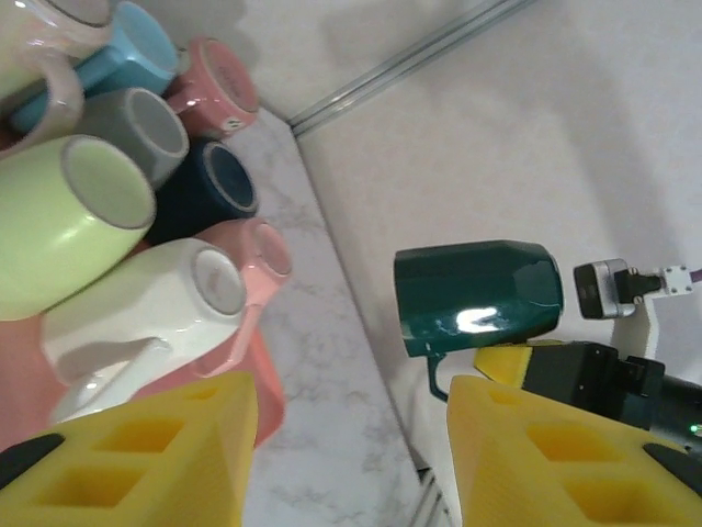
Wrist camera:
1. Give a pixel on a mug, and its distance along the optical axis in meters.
(477, 296), 0.292 metres
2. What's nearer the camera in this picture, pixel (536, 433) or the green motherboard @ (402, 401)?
I can't see the green motherboard here.
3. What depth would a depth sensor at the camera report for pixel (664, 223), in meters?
0.668 metres
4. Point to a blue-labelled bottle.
I don't see any blue-labelled bottle in this image.
